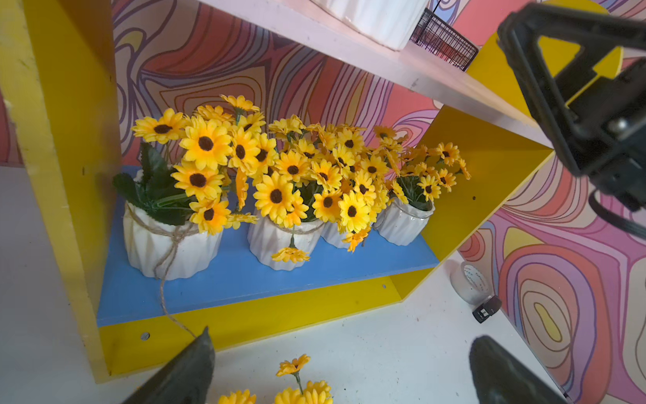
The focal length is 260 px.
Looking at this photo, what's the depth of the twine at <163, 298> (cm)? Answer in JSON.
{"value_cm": 26.4}
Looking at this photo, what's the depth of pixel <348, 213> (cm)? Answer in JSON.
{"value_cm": 25.7}
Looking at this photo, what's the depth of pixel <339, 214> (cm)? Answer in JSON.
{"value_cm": 27.1}
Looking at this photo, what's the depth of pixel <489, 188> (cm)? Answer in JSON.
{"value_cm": 40.9}
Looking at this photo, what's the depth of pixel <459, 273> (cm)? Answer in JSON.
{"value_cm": 65.9}
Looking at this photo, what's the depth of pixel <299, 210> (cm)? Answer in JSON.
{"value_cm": 26.5}
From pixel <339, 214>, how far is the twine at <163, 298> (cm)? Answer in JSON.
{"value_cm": 18.8}
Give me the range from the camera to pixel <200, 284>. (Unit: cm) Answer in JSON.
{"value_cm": 29.3}
